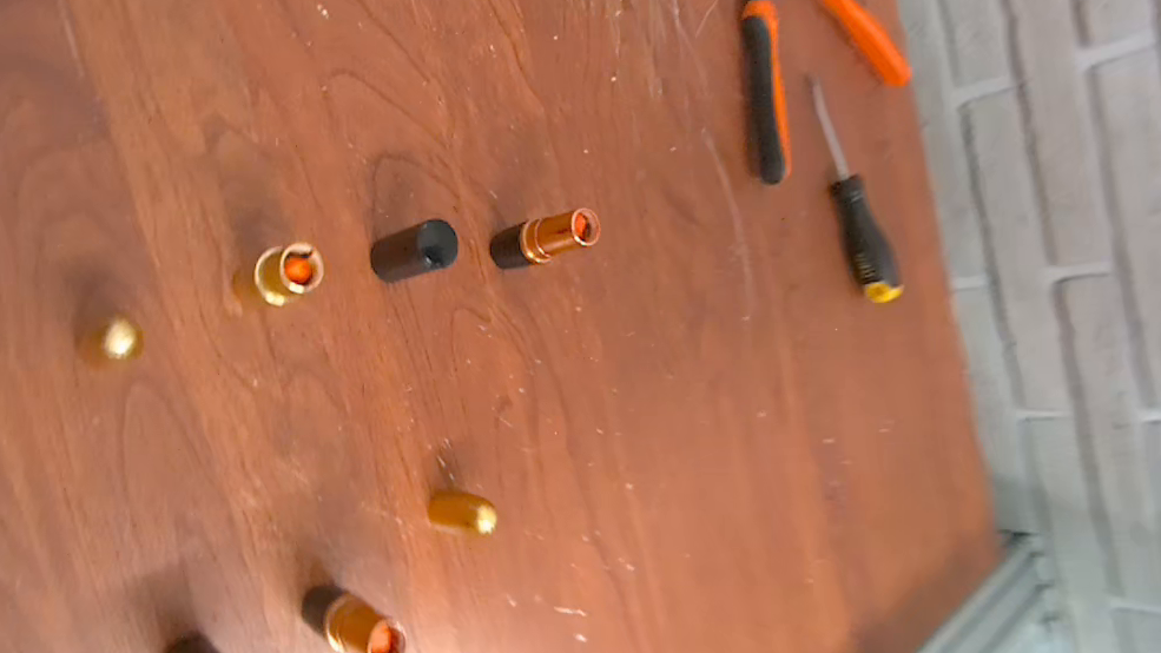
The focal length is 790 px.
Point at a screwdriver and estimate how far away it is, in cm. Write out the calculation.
Location: (870, 256)
Edge pixels: (808, 81), (887, 302)
Size in the image = √((887 − 808)² + (302 − 81)²) = 235 px
Actual size ≈ 15.8 cm
Distance = focal length × actual size ÷ size in the image = 790 × 15.8 ÷ 235 = 53.1 cm
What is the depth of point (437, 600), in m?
0.373
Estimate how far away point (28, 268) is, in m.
0.289
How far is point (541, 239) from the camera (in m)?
0.368
